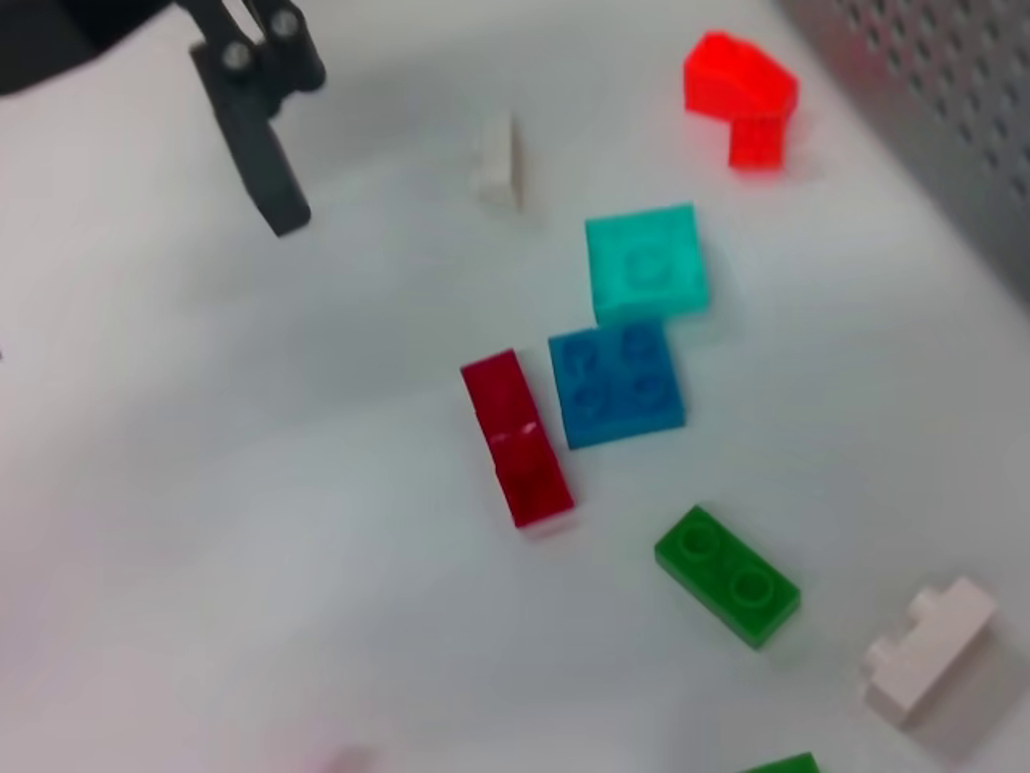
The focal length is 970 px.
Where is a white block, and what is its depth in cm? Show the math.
Location: (906, 669)
Edge pixels: (871, 704), (974, 585)
Apparent size = sqrt((974 - 871)^2 + (704 - 585)^2) = 157 px
Physical size ≈ 3.5 cm
Distance = focal length * physical size / apparent size = 970 * 3.5 / 157 = 21.6 cm
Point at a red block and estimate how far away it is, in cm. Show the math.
Location: (527, 467)
Edge pixels: (489, 448), (543, 427)
Apparent size = sqrt((543 - 489)^2 + (448 - 427)^2) = 58 px
Physical size ≈ 1.5 cm
Distance = focal length * physical size / apparent size = 970 * 1.5 / 58 = 25.1 cm
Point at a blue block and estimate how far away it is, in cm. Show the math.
Location: (613, 371)
Edge pixels: (558, 394), (673, 369)
Apparent size = sqrt((673 - 558)^2 + (394 - 369)^2) = 118 px
Physical size ≈ 3.1 cm
Distance = focal length * physical size / apparent size = 970 * 3.1 / 118 = 25.5 cm
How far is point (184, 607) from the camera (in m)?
0.259
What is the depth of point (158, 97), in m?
0.372
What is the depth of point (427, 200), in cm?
31.9
